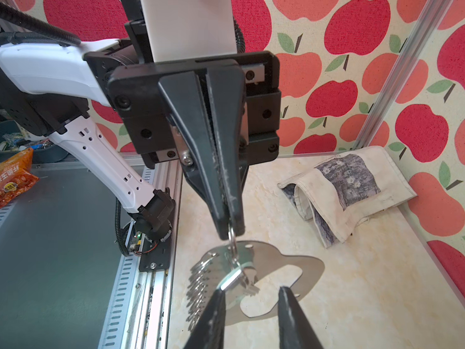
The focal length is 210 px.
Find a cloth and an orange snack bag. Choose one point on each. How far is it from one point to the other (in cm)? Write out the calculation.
Cloth: at (357, 184), depth ~ 64.7 cm
Orange snack bag: at (13, 180), depth ~ 60.6 cm
Difference in the image plane ~ 101.4 cm
Depth difference = 64.7 - 60.6 = 4.1 cm
Distance = sqrt(difference in the image plane**2 + depth difference**2) = sqrt(101.4**2 + 4.1**2) = 101.5 cm
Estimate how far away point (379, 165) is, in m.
0.678
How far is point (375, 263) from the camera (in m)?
0.575
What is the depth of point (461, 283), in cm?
55.4
